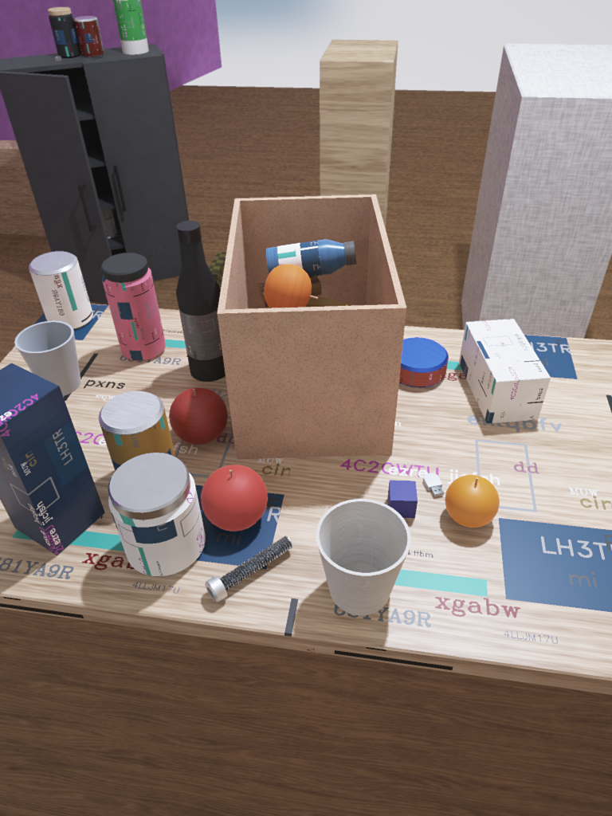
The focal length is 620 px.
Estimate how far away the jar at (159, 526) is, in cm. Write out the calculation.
True size ≈ 13.0 cm
Edges: (142, 455), (171, 573)
Size in the image = √((171 − 142)² + (573 − 455)²) = 122 px
Depth = focal length × true size ÷ size in the image = 620 × 13.0 ÷ 122 = 66.1 cm
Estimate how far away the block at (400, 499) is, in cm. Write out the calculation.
True size ≈ 3.3 cm
Edges: (388, 499), (417, 499)
Size in the image = 417 − 388 = 29 px
Depth = focal length × true size ÷ size in the image = 620 × 3.3 ÷ 29 = 70.6 cm
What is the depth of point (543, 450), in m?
0.804
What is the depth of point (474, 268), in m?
2.085
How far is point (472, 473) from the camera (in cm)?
77.6
